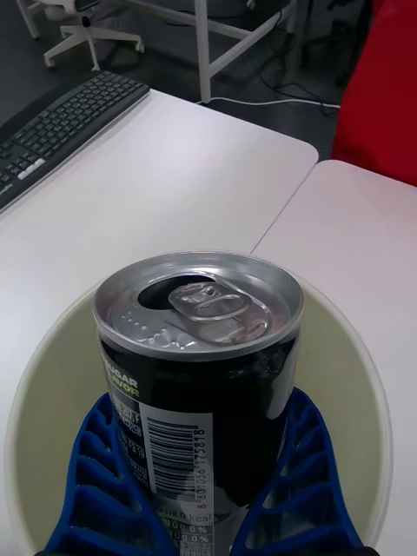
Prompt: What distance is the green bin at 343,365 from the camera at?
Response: About 8.5 in.

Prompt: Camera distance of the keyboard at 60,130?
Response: The depth is 25.5 in.

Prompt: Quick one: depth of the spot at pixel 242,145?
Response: Its depth is about 25.2 in.

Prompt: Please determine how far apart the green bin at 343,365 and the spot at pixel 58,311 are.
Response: Around 15.2 in, point to point.

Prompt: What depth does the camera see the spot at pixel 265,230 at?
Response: About 20.9 in from the camera.

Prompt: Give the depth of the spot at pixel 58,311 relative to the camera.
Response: 18.5 in.

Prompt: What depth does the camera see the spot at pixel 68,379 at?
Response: 9.3 in, roughly.

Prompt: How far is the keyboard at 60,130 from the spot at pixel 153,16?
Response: roughly 114.2 in

